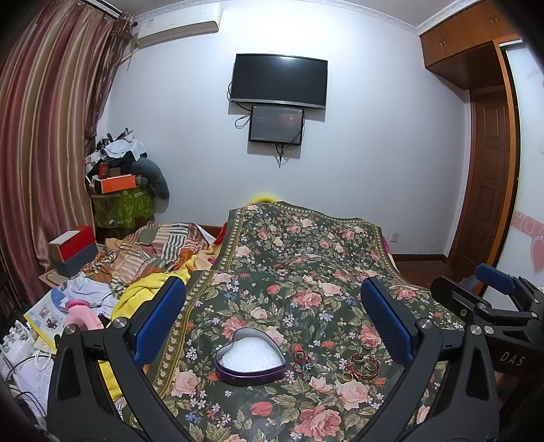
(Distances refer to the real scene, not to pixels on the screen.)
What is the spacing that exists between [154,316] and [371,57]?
7.055ft

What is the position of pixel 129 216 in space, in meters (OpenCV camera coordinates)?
(-1.077, -0.025, 1.298)

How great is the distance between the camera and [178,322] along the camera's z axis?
0.343 m

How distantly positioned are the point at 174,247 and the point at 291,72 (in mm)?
1479

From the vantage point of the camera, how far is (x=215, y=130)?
1541 mm

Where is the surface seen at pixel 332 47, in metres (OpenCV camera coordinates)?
(0.512, -1.481, 1.291)

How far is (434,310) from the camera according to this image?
32.8cm

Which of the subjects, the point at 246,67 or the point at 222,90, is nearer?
the point at 246,67

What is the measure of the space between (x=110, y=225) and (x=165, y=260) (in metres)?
0.923

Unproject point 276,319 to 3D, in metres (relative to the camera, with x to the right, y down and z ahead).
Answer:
(0.008, 0.198, 0.384)

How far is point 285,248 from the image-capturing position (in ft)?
2.607

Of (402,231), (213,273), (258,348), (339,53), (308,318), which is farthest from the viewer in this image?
(402,231)

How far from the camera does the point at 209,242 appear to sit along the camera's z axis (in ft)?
3.598

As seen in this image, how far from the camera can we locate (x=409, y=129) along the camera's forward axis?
1.489 metres

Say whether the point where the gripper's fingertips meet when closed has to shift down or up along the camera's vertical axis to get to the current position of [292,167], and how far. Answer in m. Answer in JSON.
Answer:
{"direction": "up", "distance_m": 0.450}

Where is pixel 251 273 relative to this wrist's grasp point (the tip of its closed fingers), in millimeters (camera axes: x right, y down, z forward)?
(-52, 99, 370)

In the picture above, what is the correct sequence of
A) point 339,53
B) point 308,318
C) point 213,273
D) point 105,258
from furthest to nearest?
1. point 339,53
2. point 105,258
3. point 213,273
4. point 308,318

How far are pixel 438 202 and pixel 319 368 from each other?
7.280 feet

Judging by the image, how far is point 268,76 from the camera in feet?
4.423

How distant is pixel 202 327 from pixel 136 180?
1441 millimetres

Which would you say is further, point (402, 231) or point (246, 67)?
point (402, 231)

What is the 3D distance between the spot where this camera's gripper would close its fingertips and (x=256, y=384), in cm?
21.8

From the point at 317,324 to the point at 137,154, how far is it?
1648 mm

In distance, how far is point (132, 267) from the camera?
689 mm

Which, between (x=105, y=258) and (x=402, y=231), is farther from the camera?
(x=402, y=231)

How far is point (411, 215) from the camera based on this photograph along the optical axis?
1738mm

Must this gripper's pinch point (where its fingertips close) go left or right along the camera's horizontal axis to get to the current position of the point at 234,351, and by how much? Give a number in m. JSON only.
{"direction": "left", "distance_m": 0.058}
